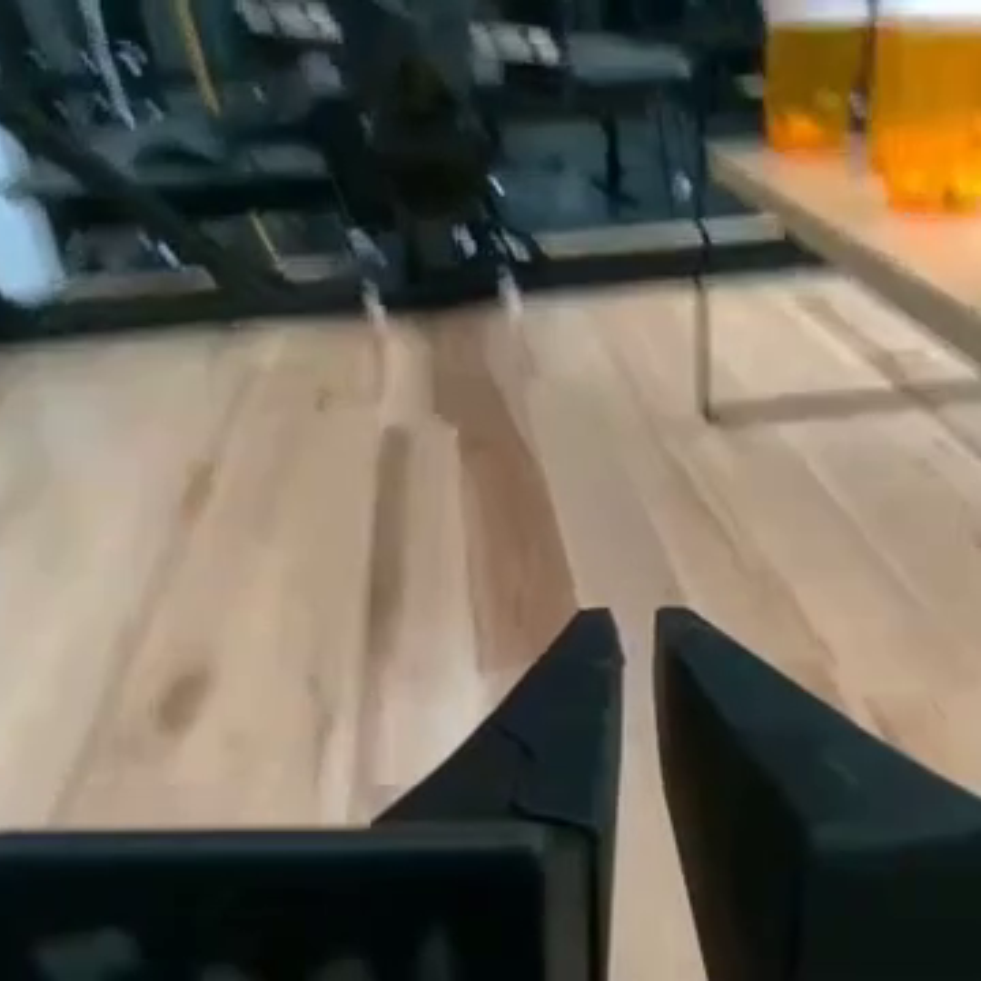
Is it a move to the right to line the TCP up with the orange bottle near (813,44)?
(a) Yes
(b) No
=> (a) Yes
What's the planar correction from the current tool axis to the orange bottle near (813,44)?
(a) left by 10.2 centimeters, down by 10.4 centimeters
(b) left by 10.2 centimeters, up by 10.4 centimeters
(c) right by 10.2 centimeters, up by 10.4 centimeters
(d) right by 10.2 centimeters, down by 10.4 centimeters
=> (c) right by 10.2 centimeters, up by 10.4 centimeters
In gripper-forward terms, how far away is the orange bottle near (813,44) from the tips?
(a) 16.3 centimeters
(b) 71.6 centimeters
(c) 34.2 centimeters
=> (c) 34.2 centimeters
